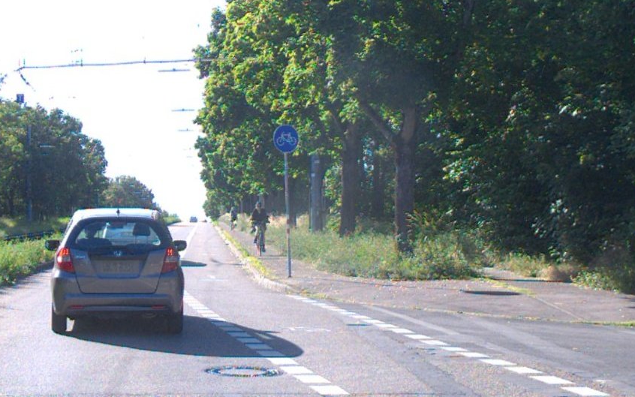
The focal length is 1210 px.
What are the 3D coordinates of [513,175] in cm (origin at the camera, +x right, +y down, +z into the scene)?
(495, -57, 3182)

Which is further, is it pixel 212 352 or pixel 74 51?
pixel 74 51

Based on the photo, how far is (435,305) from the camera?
20.4m

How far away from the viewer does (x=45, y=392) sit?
9.73 meters

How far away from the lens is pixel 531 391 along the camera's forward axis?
34.7 ft

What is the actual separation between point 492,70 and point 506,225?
12.9 ft

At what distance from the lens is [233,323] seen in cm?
1628

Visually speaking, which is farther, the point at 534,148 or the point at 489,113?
the point at 489,113

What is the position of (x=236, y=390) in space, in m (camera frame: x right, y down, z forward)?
(-0.67, 1.53, 10.09)

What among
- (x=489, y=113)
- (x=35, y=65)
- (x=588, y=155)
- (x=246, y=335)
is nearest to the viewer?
(x=246, y=335)

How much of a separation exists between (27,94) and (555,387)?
39.2m

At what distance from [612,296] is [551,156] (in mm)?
7999

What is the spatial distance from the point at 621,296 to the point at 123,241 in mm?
9969

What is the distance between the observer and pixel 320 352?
42.8 feet

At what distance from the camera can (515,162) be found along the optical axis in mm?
31792

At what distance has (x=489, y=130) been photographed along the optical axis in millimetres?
36882

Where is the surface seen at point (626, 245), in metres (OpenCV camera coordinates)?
(6.15, 0.91, 25.23)

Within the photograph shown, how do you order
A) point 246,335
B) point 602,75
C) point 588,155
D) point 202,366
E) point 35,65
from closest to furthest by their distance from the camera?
point 202,366, point 246,335, point 588,155, point 602,75, point 35,65

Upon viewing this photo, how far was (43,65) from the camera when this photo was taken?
156 ft

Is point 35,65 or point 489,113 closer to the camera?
point 489,113

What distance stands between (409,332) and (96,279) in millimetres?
4145

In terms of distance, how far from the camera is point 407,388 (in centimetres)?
1062

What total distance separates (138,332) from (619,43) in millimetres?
16966
